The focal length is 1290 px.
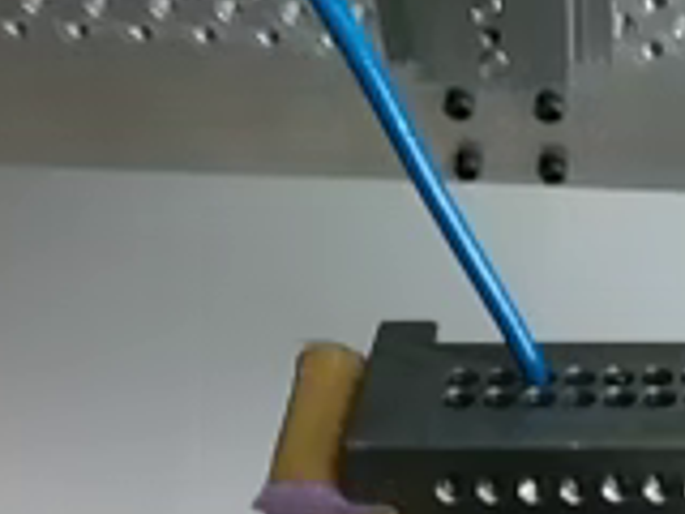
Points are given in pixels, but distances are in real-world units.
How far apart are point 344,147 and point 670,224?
0.526 meters

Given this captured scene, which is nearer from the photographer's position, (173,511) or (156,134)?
(156,134)

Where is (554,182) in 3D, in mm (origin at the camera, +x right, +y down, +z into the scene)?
(72, -25, 435)

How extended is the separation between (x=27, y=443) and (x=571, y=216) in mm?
394

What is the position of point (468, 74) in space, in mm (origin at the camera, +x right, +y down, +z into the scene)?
(39, -57, 403)

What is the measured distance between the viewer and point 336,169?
453 mm

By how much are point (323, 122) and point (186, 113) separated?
1.84 inches

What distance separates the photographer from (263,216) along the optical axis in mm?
955

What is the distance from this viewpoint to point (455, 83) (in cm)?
40.7

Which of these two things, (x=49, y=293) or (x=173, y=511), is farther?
(x=49, y=293)

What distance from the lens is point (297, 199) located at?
960mm

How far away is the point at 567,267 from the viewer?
91.2 cm

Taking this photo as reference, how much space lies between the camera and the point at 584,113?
0.408 meters

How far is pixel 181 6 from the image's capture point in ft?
1.334

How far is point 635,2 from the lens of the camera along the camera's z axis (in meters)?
0.368

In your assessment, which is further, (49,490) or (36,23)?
(49,490)

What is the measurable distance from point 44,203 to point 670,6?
686 millimetres

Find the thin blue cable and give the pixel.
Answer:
(353,49)
